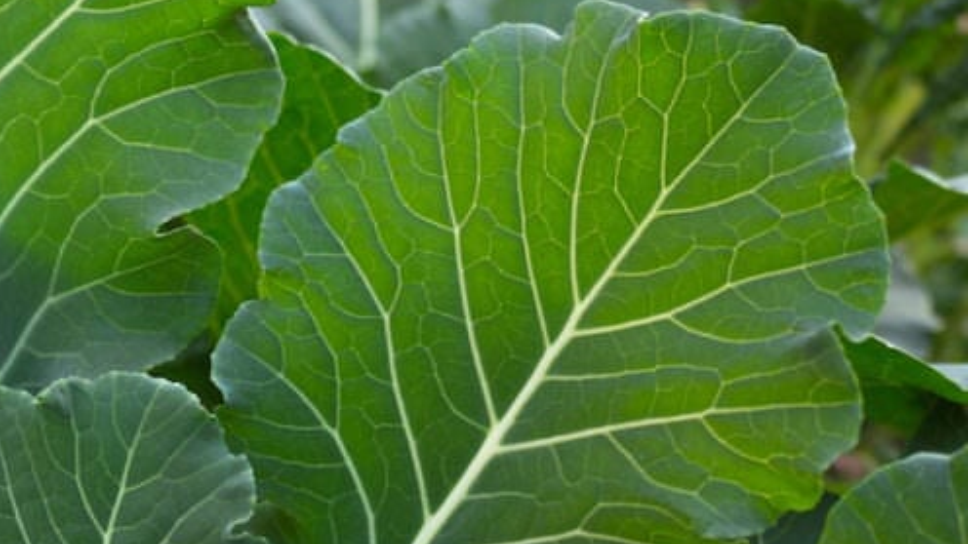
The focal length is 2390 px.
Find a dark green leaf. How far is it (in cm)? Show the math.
Location: (282, 160)
Endpoints: (215, 328), (332, 59)
Apparent size = sqrt((332 - 215)**2 + (328 - 59)**2) = 293 px
Physical size ~ 10.5 cm
Depth = focal length * physical size / apparent size = 2390 * 10.5 / 293 = 85.6 cm
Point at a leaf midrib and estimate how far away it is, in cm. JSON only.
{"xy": [522, 396], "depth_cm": 73.9}
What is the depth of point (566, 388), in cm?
73.4
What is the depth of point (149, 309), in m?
0.789
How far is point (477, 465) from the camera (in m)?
0.747
